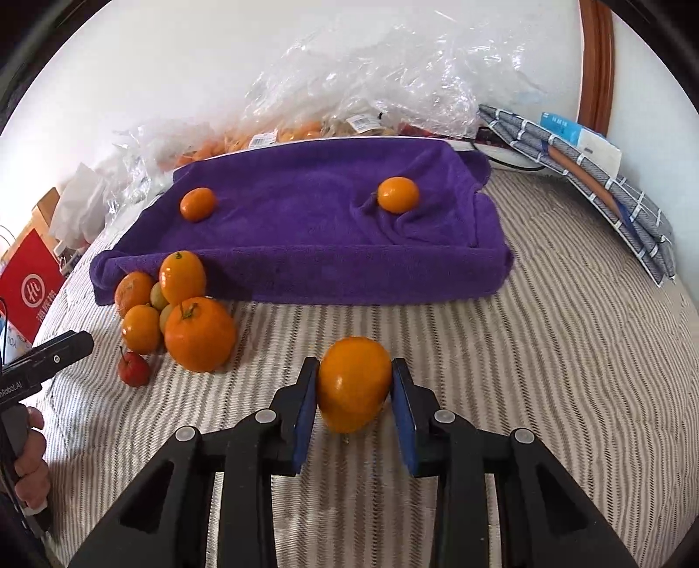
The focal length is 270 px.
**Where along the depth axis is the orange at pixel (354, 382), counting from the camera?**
Roughly 3.8 in.

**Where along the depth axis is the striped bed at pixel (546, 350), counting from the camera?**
Roughly 5.0 in.

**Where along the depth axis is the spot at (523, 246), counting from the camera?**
Roughly 7.4 in.

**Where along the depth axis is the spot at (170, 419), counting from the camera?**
Roughly 4.6 in.

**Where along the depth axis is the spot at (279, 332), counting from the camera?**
Roughly 6.0 in.

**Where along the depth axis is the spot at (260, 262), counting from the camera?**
Roughly 5.8 in.

